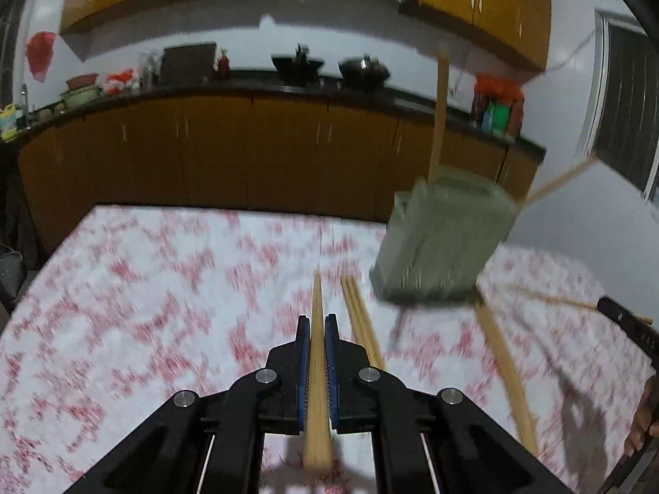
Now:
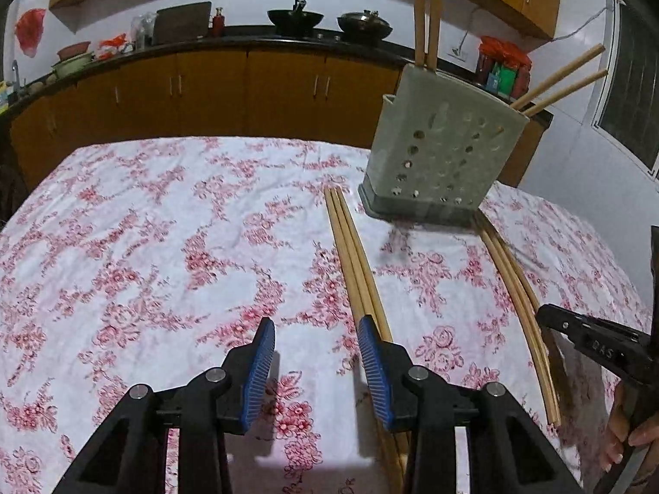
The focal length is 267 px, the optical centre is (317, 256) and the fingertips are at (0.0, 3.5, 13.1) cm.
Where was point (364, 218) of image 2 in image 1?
[375, 306]
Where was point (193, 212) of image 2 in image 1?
[229, 302]
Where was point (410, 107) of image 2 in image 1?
[418, 222]
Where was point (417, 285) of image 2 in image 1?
[418, 363]
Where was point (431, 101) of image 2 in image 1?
[435, 215]
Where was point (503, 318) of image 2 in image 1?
[488, 382]
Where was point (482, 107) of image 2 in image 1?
[478, 211]
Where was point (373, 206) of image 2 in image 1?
[383, 293]
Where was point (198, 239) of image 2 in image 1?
[239, 330]
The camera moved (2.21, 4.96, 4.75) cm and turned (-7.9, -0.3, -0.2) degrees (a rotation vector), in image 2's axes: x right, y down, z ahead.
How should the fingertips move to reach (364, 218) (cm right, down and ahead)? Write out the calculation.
In image 1: (375, 306)
Lens distortion: small
With the camera's turn undone = (375, 306) rotated by (7.9, 0.3, 0.2) degrees = (375, 269)
Disparity in y = 269 - 218 = 51 px
Pixels from centre = 269 - 256 = 13 px
Depth = (focal length * move down - pixels from centre * move ahead) / disparity = (267 * 4.96 - 13 * 4.75) / 51 = (1324.32 - 61.75) / 51 = 1262.57 / 51 = 24.8 cm
Right of the camera = (x - centre x) * depth / focal length = (364 - 317) * 24.8 / 267 = 4.4 cm
Down from the camera = (y - centre y) * depth / focal length = (218 - 256) * 24.8 / 267 = -3.5 cm
From the fingertips = (right, down, depth) - fingertips = (4.4, -3.5, 24.8) - (0.0, 3.5, 13.1) = (4.4, -7.0, 11.7) cm
If I closed now, would that point be between the fingertips? no
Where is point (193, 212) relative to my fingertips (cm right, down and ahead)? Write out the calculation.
In image 1: (229, 302)
Lens distortion: too large to triangulate
Estimated depth ≈ 21.5 cm
Right of the camera ≈ -10.9 cm
Down from the camera ≈ -3.8 cm
From the fingertips = (right, down, depth) - fingertips = (-10.9, -3.8, 21.5) - (0.0, 3.5, 13.1) = (-10.9, -7.3, 8.4) cm
If I closed now, would that point be between the fingertips? no
